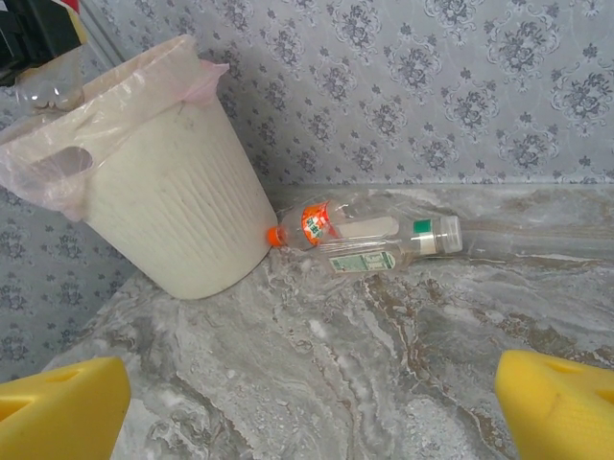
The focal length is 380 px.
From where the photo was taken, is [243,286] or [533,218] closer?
[533,218]

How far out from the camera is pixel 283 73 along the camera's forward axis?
558 mm

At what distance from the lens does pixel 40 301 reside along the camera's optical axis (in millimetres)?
636

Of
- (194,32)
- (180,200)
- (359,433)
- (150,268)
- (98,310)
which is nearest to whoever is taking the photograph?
(359,433)

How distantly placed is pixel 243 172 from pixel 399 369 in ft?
1.077

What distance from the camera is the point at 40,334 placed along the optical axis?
63.9 cm

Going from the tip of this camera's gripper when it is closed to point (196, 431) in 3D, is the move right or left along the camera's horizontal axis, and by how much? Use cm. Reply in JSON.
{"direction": "left", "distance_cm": 12.1}

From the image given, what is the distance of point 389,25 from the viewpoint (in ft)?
1.424

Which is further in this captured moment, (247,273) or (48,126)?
(247,273)

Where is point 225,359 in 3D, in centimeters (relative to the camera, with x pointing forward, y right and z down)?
(45.5, -10.0, 15.8)

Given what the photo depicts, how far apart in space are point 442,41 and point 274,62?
24.4 cm

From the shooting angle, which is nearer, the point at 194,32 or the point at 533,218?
the point at 533,218

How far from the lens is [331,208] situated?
493 mm

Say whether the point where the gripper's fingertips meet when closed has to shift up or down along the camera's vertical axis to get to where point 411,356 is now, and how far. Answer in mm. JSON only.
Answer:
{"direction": "down", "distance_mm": 87}

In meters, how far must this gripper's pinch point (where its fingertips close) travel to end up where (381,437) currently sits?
0.273

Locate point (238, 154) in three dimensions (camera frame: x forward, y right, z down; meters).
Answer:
(0.525, -0.098, -0.106)

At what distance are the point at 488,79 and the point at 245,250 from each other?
37.7 centimetres

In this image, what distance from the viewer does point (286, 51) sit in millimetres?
528

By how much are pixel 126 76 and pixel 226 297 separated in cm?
37.5

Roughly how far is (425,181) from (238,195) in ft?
0.924

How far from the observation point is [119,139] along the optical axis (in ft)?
1.284

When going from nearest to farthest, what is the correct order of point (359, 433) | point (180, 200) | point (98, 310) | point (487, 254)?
point (359, 433) → point (487, 254) → point (180, 200) → point (98, 310)

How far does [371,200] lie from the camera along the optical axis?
0.570 m

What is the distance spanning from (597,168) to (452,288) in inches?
9.09

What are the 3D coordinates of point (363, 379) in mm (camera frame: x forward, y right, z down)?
(365, 54, 145)

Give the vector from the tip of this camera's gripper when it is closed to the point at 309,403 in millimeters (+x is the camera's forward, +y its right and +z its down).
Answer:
(275, 0, 136)

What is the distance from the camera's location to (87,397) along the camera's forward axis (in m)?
0.079
